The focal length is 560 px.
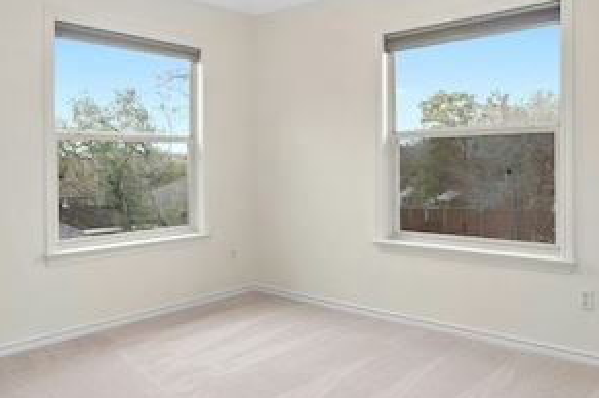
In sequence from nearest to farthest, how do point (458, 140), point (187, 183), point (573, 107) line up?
point (573, 107), point (458, 140), point (187, 183)

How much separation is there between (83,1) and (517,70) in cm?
292

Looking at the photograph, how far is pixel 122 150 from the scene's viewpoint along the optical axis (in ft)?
13.6

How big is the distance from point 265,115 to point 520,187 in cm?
223

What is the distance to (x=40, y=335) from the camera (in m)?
3.58

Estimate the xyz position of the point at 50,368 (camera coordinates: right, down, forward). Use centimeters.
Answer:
(-143, 96, 325)

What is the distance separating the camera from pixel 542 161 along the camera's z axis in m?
3.56

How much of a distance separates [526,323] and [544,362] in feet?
0.84

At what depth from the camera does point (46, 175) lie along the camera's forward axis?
141 inches

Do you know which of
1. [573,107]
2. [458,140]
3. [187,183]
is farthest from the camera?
[187,183]

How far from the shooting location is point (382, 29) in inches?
161

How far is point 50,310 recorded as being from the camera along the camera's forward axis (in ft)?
11.9

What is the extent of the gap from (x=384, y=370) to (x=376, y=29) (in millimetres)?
2407

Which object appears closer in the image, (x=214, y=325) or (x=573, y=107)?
(x=573, y=107)

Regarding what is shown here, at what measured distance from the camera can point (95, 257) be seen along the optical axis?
386cm

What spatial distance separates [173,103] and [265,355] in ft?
7.06

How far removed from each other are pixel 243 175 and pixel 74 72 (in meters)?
1.67

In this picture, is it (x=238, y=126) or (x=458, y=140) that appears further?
(x=238, y=126)

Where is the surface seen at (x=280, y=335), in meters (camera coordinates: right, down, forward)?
(-0.13, 0.91, 3.83)

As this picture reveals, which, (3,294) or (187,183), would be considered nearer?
(3,294)

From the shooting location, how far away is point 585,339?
10.9 ft

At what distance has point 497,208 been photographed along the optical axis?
3783 millimetres

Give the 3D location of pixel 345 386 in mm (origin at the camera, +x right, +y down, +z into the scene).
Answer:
(239, 974, 3002)
